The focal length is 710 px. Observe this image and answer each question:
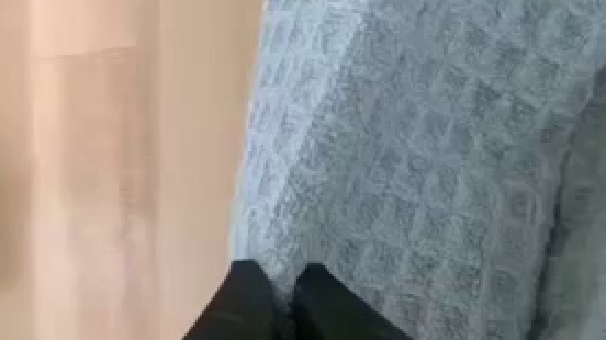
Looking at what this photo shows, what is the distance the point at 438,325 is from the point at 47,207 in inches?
5.46

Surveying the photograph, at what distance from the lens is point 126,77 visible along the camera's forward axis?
0.653 feet

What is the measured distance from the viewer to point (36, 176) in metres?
0.218

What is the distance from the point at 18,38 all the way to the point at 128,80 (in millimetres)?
50

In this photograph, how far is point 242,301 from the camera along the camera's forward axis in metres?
0.086

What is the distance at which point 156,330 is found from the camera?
19.5 centimetres

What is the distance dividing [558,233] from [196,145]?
0.300ft

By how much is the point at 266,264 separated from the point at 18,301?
15.2 centimetres

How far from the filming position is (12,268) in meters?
0.225

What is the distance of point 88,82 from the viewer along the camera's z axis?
0.206 metres

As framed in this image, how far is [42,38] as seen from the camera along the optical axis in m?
0.216

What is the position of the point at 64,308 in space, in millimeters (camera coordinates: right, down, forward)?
(-73, 43, 213)

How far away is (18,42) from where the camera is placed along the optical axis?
221 mm

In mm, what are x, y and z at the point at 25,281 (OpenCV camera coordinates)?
(-90, 36, 222)

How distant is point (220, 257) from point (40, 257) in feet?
0.230

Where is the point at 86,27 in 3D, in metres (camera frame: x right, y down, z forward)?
(-0.064, -0.042, 0.206)

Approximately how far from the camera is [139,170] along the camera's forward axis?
19.7 cm
